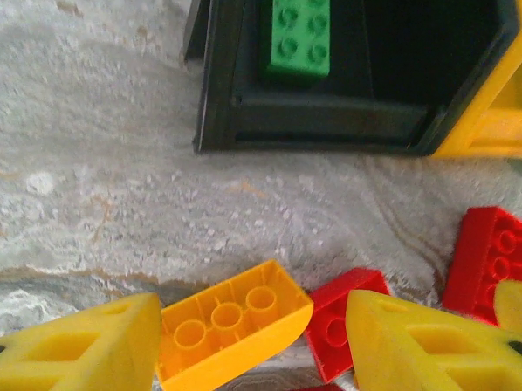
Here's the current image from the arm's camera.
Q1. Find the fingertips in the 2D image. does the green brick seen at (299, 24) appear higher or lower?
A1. higher

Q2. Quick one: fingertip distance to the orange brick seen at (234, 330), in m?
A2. 0.048

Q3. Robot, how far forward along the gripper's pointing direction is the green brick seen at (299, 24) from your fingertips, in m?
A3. 0.117

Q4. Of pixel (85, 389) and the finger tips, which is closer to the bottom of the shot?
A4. pixel (85, 389)

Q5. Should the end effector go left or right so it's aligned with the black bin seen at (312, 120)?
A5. right

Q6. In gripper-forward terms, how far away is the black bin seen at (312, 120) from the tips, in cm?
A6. 7.3

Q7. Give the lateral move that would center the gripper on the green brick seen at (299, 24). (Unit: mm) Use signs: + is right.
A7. +23

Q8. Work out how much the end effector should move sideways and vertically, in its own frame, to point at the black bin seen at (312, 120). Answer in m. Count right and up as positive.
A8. +0.026, +0.033

